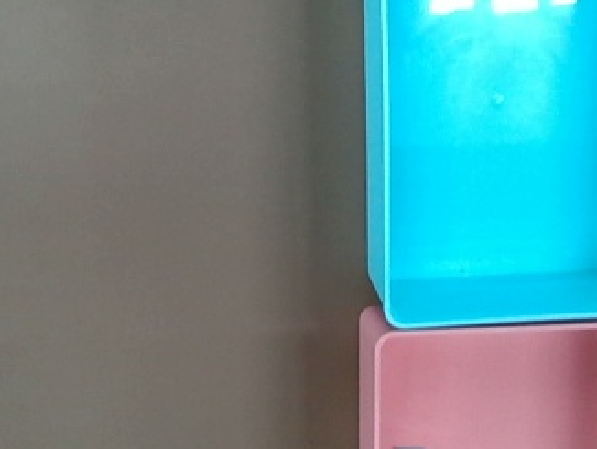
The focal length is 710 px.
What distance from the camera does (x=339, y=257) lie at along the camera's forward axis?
615 millimetres

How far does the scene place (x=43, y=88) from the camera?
563mm

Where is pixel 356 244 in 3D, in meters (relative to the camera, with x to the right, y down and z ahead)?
(0.048, 0.017, 0.615)

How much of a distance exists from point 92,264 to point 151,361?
9.9 cm

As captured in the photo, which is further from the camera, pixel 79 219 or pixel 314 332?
pixel 314 332

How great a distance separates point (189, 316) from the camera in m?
0.607

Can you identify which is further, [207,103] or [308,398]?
[308,398]

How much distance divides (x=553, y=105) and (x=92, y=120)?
38.8 centimetres

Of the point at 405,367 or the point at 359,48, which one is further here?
the point at 405,367

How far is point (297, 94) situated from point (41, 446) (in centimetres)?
37.8

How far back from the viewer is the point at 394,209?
0.615 metres

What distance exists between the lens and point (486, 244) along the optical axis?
0.629m

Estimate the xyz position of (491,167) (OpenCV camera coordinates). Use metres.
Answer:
(0.163, -0.049, 0.619)

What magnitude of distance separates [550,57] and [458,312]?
23.5 centimetres

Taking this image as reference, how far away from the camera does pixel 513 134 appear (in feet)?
2.024

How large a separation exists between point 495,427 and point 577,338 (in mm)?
108

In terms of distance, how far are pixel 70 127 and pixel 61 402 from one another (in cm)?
23.9

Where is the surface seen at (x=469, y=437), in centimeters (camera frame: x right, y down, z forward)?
(15.1, 18.9, 65.1)

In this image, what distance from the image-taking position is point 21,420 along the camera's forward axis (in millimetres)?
603

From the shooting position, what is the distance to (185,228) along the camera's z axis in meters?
0.595

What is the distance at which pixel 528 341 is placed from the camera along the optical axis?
64.4 centimetres
